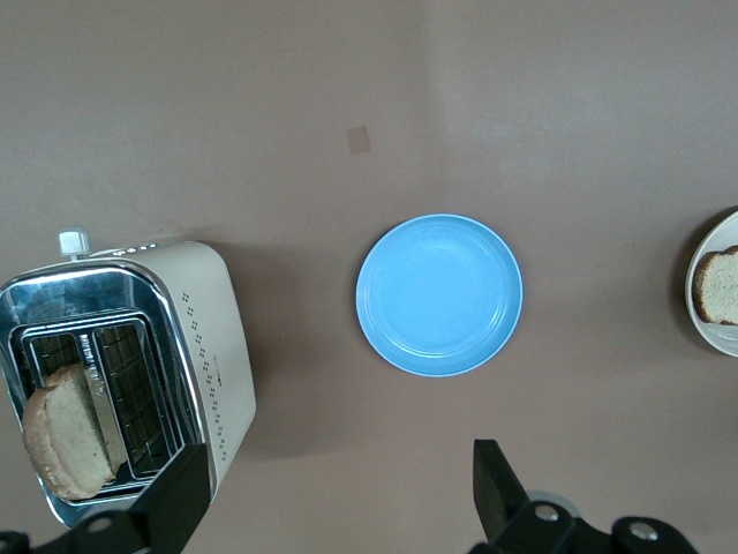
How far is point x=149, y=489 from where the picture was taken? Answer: 11.9 cm.
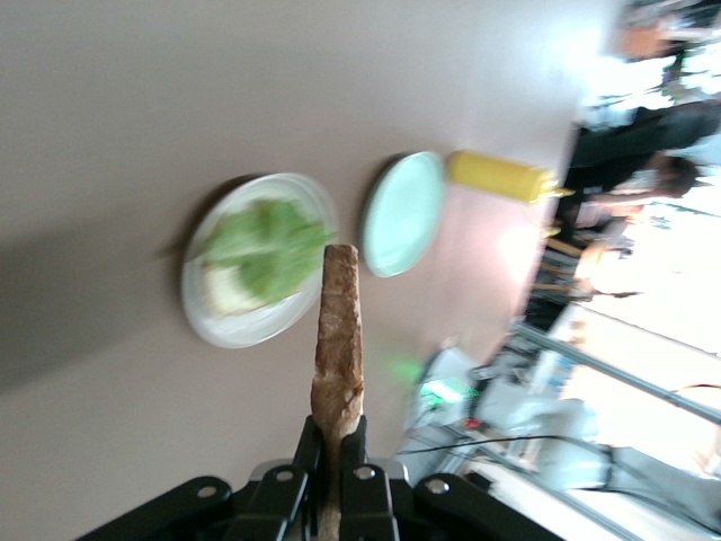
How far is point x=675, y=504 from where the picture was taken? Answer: 83.1 cm.
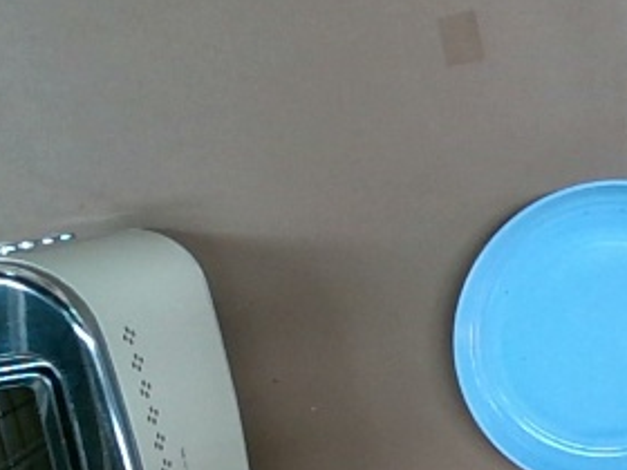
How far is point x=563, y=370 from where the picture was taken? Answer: 53.0 cm.
